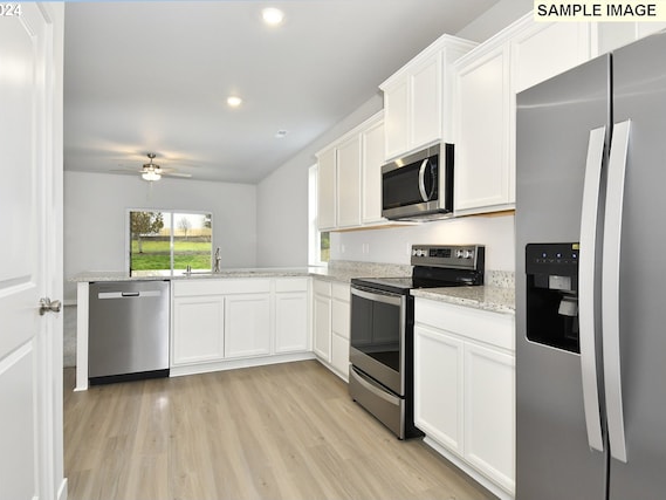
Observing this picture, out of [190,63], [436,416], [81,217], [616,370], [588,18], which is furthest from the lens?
[81,217]

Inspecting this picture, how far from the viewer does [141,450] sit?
7.56 feet

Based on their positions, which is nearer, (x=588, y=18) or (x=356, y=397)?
(x=588, y=18)

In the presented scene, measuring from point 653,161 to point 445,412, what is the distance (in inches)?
58.8

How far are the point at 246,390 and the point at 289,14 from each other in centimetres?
274

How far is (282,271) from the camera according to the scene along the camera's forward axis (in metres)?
4.31

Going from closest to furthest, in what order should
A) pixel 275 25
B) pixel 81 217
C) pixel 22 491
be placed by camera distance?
pixel 22 491 < pixel 275 25 < pixel 81 217

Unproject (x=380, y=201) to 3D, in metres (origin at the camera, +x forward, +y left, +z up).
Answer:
(3.17, -0.38, 0.38)

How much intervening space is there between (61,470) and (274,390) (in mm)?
1637

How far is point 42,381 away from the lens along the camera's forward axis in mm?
1607

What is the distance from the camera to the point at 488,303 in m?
1.73

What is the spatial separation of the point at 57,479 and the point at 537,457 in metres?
1.95

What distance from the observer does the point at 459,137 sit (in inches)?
91.5

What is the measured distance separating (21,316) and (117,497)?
103 centimetres

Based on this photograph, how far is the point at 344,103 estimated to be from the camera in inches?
160

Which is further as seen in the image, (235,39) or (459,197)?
(235,39)

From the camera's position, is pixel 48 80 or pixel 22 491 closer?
pixel 22 491

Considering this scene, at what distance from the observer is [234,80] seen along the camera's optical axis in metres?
3.52

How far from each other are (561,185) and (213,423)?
8.03 ft

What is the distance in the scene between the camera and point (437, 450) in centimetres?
225

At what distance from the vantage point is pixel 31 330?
148cm

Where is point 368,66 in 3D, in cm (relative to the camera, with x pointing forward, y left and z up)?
(323, -28, 148)

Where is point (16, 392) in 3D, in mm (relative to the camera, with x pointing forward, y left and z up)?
(1329, 1024, -463)
